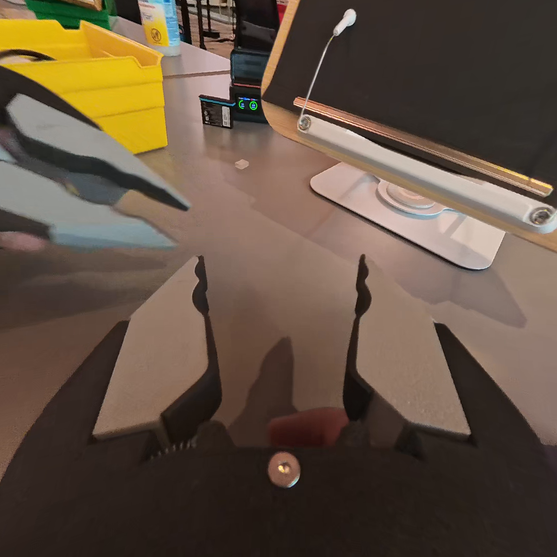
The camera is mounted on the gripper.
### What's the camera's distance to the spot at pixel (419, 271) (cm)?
About 26.7 cm from the camera.

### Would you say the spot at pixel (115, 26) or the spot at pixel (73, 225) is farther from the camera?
The spot at pixel (115, 26) is the farther one.

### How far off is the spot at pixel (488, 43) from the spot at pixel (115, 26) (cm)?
About 119.1 cm.

